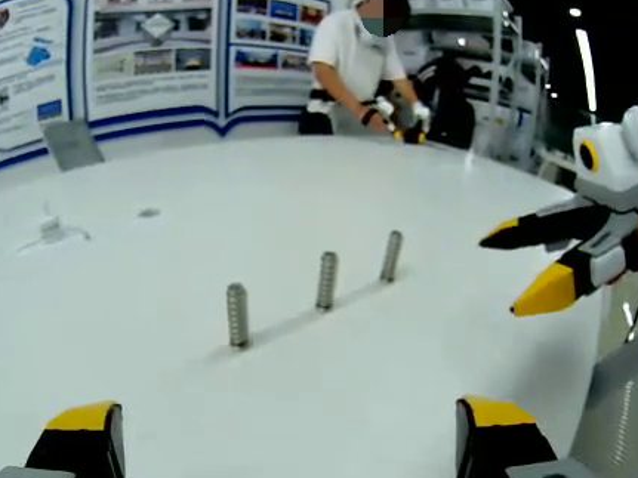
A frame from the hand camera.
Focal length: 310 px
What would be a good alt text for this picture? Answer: Robot gripper view of three metal pieces standing on a white table
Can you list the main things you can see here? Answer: A white table with upright metal pieces on it, black and yellow gripper fingers, another robotic gripper, a person in a white top, and posters on the wall.
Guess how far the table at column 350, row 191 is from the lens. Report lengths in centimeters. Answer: 63.9 centimetres
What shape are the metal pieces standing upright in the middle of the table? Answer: Thin, ridged cylinders
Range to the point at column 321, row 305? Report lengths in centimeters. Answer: 29.0 centimetres
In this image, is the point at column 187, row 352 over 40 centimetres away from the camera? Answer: no
